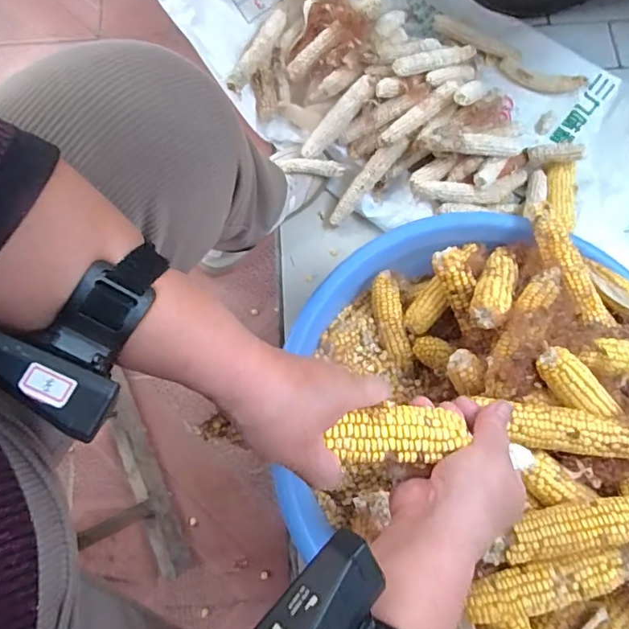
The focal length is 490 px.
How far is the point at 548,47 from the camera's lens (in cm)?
81.3

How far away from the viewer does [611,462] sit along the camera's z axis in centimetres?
44.6

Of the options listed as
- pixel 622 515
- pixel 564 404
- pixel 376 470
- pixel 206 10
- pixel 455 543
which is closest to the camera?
pixel 455 543

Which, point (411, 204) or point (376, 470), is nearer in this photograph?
point (376, 470)

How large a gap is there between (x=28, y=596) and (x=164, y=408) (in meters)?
0.455

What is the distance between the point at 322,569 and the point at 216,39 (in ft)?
2.325

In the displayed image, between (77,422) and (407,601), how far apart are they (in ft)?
0.640

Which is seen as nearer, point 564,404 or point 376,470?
point 564,404

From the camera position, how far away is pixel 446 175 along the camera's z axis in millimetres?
702

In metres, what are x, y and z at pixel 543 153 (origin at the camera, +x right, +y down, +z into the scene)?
(0.355, -0.251, 0.729)

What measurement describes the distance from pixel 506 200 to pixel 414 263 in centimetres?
20.0

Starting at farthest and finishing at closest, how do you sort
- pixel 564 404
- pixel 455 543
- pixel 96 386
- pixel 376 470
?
pixel 376 470 → pixel 564 404 → pixel 455 543 → pixel 96 386

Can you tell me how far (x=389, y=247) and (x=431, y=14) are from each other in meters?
0.514

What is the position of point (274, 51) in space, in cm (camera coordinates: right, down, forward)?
(-6.2, -40.9, 72.9)

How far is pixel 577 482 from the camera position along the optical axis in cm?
45.6

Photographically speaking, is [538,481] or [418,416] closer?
[418,416]

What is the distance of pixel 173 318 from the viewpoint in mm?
268

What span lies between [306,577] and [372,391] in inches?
4.76

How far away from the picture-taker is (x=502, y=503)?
0.312 meters

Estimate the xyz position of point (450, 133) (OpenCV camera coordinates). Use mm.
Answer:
(191, -255, 659)

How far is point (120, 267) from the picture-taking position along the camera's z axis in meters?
0.264

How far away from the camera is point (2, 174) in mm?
235

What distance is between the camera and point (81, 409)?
0.262 meters
